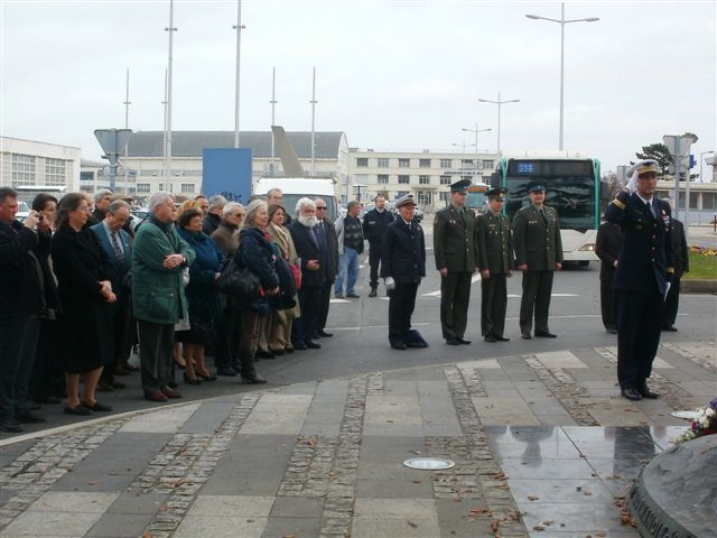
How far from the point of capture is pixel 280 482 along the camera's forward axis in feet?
22.7

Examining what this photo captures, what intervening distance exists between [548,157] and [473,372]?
18.1 metres

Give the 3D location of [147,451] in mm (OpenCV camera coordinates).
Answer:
(-1517, 1308, 7746)

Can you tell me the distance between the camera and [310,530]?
5.93 metres

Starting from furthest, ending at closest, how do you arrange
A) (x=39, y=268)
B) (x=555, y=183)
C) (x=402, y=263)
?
(x=555, y=183) → (x=402, y=263) → (x=39, y=268)

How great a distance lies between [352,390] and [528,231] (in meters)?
4.93

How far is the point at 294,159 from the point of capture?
34188 mm

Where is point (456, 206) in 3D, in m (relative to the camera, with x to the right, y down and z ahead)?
(1.24, -0.79, 13.70)

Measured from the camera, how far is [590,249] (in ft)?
91.8

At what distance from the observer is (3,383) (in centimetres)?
848

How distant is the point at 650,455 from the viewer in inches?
298

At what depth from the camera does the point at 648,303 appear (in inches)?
383

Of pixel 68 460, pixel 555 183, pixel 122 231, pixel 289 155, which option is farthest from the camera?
pixel 289 155

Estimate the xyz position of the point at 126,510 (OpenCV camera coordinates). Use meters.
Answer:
(-1.36, 1.41, 6.29)

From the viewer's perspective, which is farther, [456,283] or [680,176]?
[680,176]

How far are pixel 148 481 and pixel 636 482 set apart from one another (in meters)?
3.04

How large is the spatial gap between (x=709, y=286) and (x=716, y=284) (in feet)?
0.48

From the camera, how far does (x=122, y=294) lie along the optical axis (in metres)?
10.5

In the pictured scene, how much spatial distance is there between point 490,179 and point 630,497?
23271mm

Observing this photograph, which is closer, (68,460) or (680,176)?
(68,460)

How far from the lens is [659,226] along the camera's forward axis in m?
9.68

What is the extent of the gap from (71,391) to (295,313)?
4.15 m

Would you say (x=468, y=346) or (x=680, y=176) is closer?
(x=468, y=346)
